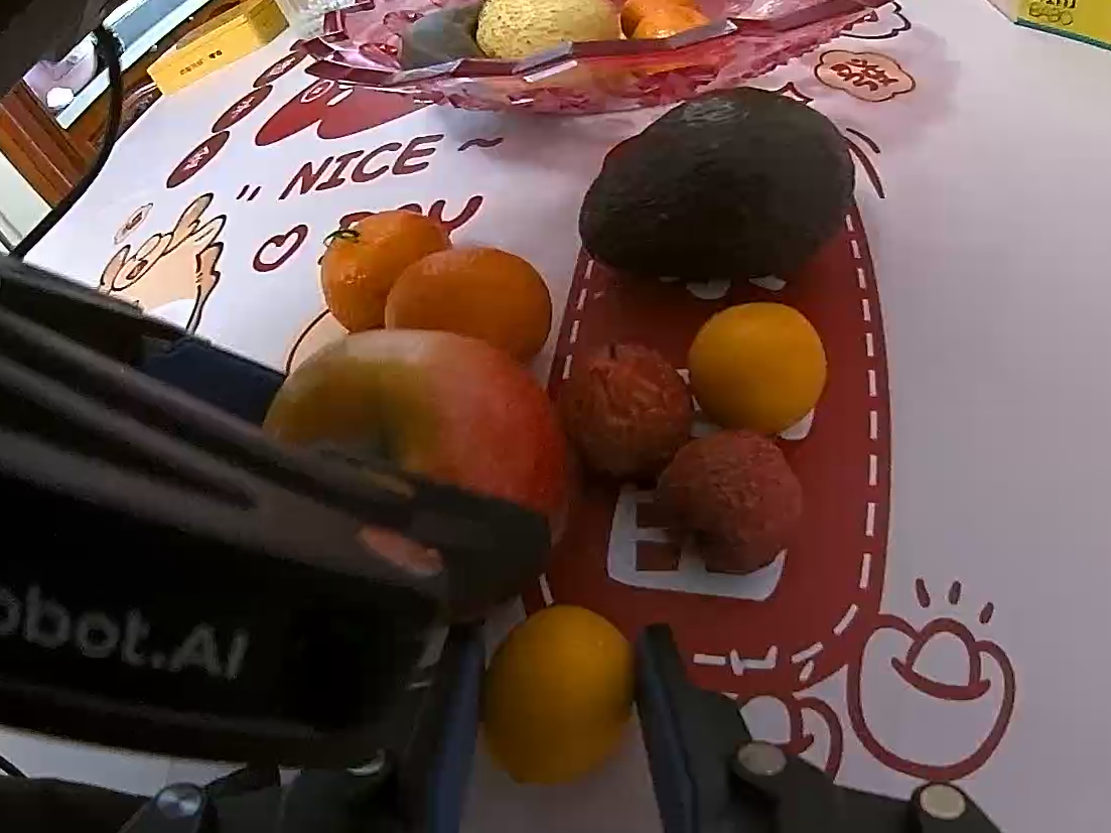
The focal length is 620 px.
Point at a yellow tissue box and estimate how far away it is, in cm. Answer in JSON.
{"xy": [240, 30], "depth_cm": 45.5}
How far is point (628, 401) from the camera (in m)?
0.13
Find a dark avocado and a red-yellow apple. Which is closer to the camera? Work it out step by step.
Dark avocado: pixel (737, 184), depth ≈ 13.6 cm
Red-yellow apple: pixel (446, 408), depth ≈ 11.1 cm
Comparison: 11.1 < 13.6
Answer: red-yellow apple
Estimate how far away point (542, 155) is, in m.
0.23
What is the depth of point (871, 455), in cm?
14.2
